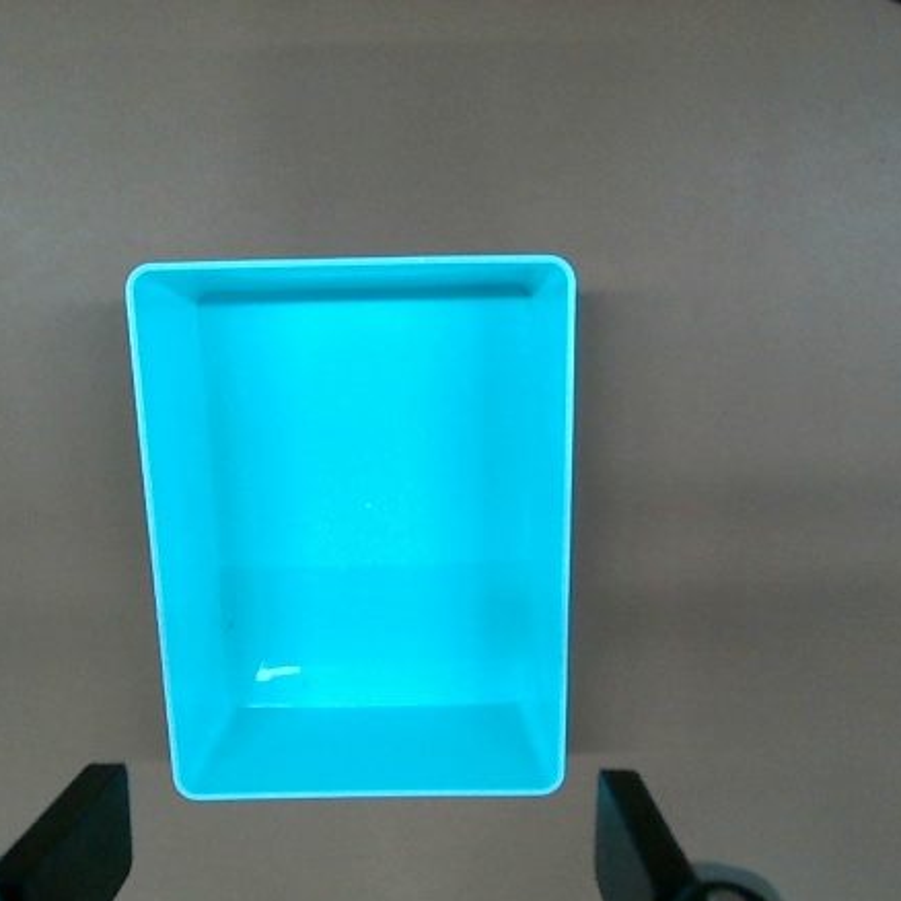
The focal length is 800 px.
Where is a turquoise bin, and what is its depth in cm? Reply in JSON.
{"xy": [356, 422], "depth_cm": 52.8}
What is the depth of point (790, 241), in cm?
50.5
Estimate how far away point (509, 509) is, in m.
0.539
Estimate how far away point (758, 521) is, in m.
0.542
